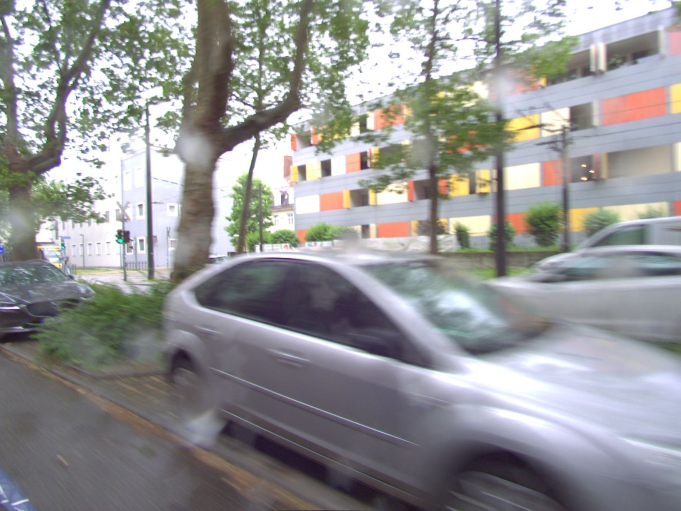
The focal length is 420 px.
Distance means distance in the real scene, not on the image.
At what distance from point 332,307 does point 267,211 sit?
112 feet

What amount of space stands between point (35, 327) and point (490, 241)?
67.6ft

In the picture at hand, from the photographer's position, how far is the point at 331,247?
2956 centimetres

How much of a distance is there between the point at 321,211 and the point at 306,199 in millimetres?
2072

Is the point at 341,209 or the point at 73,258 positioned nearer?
the point at 341,209

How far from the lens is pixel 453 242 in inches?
1118

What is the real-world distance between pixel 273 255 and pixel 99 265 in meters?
34.2

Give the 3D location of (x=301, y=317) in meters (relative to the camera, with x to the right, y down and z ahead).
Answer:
(-0.27, 0.41, 2.86)

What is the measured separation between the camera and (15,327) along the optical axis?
23.9 ft

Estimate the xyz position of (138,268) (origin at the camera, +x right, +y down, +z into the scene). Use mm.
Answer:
(-22856, 1410, 47224)

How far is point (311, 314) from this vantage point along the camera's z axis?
2906mm

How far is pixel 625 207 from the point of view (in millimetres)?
22521

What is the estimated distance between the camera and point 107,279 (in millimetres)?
47435

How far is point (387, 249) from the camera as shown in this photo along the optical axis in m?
25.8

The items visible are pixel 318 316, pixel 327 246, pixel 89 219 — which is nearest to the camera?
pixel 318 316

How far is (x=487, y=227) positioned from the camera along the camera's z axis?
1062 inches

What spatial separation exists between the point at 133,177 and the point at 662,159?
4789 cm

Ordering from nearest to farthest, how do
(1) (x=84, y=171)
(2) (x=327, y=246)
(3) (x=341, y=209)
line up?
(1) (x=84, y=171) < (2) (x=327, y=246) < (3) (x=341, y=209)

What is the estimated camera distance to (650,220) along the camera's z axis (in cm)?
2188

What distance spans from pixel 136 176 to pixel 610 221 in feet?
149

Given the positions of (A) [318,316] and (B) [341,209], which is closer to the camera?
(A) [318,316]

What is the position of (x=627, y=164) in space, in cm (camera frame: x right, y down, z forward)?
(1555, -481, 2373)

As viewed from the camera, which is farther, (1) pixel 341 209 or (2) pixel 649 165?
(1) pixel 341 209
